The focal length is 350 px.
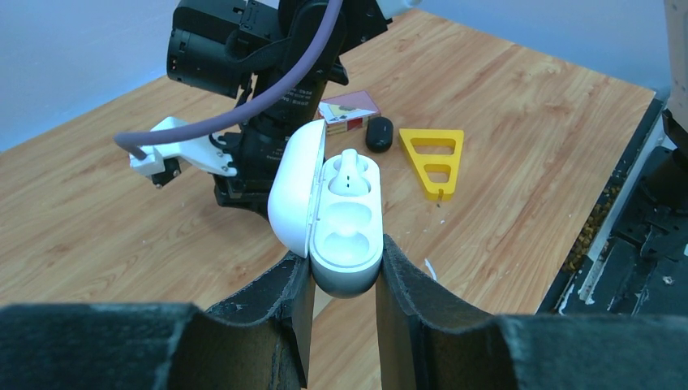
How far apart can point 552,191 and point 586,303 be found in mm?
156

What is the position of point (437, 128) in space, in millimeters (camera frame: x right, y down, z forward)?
(137, -109, 548)

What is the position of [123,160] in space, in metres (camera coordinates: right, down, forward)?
(-0.332, -0.056, 0.510)

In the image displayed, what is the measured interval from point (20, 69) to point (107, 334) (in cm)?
68.8

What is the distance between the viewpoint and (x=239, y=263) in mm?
404

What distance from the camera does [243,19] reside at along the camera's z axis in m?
0.251

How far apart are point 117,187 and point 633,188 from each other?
0.702 m

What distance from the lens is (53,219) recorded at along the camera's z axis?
17.47 inches

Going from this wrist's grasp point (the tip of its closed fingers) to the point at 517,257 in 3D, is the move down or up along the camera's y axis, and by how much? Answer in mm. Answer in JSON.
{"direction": "down", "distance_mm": 52}

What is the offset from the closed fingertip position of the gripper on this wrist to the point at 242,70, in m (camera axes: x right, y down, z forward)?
(-0.081, -0.114, 0.115)

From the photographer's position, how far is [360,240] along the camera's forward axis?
0.368 ft

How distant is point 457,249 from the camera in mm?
414

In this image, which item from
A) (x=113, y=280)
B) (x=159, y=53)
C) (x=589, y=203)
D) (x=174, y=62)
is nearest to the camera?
(x=174, y=62)

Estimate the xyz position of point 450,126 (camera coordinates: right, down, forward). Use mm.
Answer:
(158, -113, 552)

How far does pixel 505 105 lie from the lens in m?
0.586

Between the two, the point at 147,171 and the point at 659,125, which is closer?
the point at 147,171

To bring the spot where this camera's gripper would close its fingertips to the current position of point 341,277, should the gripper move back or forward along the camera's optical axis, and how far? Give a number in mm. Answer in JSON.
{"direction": "back", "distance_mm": 44}

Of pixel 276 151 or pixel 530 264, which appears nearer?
pixel 276 151

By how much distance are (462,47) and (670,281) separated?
20.62 inches

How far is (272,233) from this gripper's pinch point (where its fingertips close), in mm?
297

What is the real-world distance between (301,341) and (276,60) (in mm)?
221

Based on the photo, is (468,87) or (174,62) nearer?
(174,62)

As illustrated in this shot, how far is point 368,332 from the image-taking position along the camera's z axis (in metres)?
0.355

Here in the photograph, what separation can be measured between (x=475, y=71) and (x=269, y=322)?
0.685 metres

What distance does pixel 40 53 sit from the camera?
20.20 inches

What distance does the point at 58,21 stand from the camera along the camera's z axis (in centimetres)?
50.9

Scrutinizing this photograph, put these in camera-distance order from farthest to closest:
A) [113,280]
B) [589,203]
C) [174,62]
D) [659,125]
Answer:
[659,125] > [589,203] > [113,280] > [174,62]
